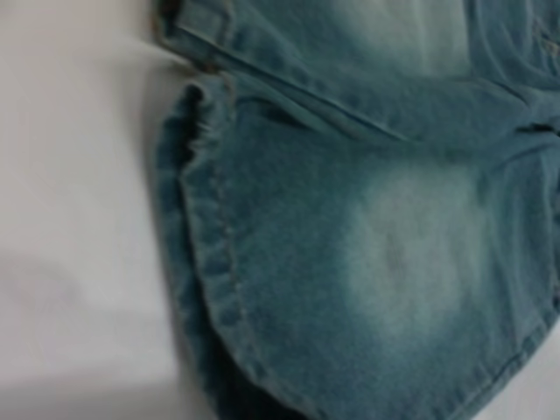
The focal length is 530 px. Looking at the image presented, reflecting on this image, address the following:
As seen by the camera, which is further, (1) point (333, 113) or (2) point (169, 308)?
(1) point (333, 113)

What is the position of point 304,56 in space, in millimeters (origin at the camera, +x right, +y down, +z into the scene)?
(12, -64, 221)

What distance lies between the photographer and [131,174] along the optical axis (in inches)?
6.52

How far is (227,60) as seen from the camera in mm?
183

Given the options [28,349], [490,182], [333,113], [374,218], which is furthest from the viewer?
[490,182]

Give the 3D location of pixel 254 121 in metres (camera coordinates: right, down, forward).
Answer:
(-0.008, -0.035, 0.203)

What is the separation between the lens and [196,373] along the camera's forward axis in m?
0.18

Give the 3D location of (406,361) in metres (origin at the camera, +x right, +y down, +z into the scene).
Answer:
(0.067, 0.077, 0.274)

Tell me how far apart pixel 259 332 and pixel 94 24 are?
11.7 centimetres

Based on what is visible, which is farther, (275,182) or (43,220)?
(275,182)

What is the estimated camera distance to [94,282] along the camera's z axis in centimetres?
15.4

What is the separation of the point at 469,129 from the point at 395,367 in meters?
0.13

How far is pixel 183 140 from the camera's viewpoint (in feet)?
0.56

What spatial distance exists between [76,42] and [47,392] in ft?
0.32

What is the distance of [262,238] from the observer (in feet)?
0.66

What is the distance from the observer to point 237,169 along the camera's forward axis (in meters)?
0.20

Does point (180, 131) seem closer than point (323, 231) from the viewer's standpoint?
Yes

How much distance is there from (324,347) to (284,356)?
26mm

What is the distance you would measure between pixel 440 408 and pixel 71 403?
21.1 centimetres

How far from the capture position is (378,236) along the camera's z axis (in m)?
0.27

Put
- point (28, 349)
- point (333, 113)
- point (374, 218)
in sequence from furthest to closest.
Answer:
point (374, 218) → point (333, 113) → point (28, 349)

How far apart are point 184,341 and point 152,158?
0.199 ft

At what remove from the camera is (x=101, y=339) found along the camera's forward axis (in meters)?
0.15
